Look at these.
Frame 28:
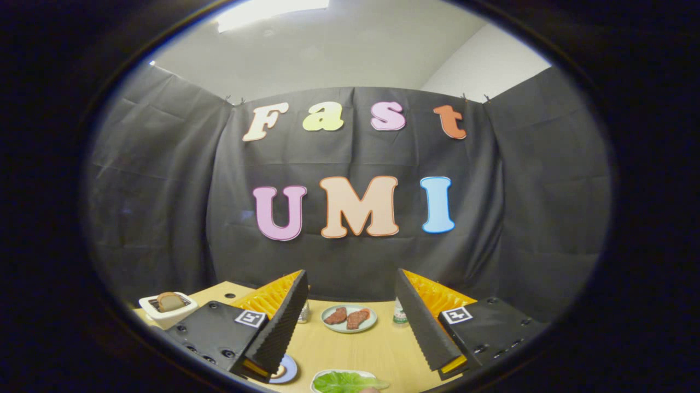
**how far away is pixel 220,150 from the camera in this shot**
~0.823 m

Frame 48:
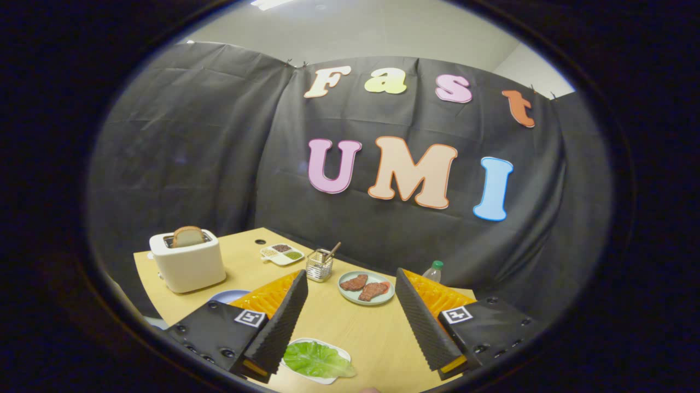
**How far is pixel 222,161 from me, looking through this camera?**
~0.786 m

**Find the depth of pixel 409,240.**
~0.737 m

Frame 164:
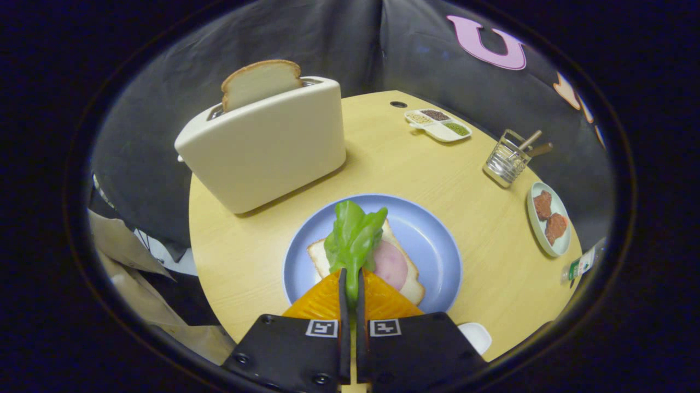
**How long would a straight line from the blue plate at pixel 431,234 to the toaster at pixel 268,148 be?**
~0.230 m

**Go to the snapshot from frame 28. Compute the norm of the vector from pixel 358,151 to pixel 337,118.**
~0.240 m

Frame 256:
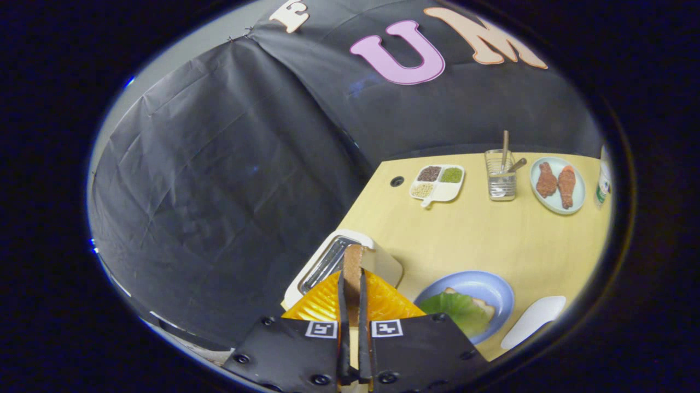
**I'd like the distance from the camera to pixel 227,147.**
~0.547 m

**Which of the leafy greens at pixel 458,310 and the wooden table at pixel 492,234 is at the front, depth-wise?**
the leafy greens

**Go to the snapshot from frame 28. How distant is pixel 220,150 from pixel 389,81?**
~1.818 m

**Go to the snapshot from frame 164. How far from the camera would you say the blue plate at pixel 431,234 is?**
~0.207 m

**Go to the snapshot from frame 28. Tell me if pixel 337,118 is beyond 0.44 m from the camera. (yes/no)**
yes

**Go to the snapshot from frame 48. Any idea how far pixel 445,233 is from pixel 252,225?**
~1.130 m

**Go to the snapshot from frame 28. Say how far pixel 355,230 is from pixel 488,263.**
~0.787 m

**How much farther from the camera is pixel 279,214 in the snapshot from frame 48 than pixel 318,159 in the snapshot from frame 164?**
0.741 m

